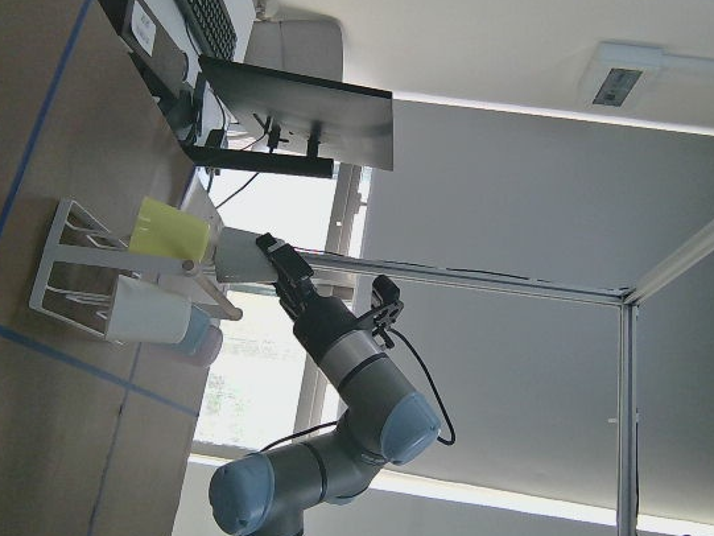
Input: Where along the depth axis is the spot at [564, 119], counting from the camera? Report lengths in inches.
Output: About 114.4 in
Input: The spot at [300, 275] is how far from the spot at [681, 511]? Report lengths in inches.
Output: About 91.4 in
Input: Work out how far the spot at [164, 218] is from the camera's viewpoint. Report lengths in inches.
Output: About 28.2 in
Input: need distance the spot at [580, 442] to the spot at [164, 218]
Report lengths in inches.
Output: About 84.8 in
Input: Less than 60 in from the camera: is that where the spot at [681, 511] is? Return a boolean.
Output: False
